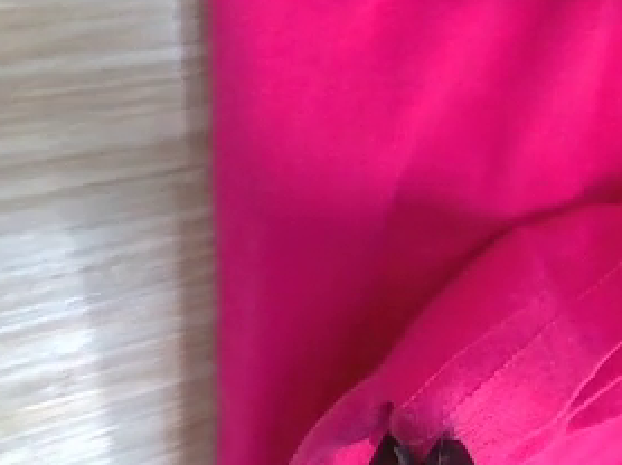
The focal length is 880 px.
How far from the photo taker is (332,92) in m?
0.168

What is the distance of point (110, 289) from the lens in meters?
0.178

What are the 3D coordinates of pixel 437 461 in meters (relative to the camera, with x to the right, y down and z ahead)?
(0.018, 0.032, 0.120)

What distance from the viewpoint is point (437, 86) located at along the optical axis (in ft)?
0.583

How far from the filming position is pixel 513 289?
186 millimetres

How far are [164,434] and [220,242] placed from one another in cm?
5.1

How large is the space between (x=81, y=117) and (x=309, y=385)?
0.257 ft

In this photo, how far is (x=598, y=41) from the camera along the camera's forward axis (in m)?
0.184

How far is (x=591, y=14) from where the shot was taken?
180 millimetres

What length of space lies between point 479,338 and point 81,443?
88 mm

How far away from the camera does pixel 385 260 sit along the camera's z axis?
0.195 meters

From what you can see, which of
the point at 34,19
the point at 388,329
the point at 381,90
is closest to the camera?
the point at 34,19

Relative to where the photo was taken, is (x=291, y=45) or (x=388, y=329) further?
(x=388, y=329)

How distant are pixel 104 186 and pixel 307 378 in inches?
2.51

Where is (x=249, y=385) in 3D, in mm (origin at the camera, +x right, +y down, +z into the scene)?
(-13, 34, 195)

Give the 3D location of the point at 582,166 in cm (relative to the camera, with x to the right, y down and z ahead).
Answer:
(6.3, -1.5, 20.0)

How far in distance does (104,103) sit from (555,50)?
0.293 feet

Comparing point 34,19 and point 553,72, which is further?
point 553,72

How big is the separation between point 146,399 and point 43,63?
75 mm

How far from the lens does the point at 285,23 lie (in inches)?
6.23

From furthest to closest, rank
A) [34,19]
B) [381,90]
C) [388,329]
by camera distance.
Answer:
[388,329] > [381,90] > [34,19]

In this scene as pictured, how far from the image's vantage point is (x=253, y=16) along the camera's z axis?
0.513 feet

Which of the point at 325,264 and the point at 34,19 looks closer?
the point at 34,19
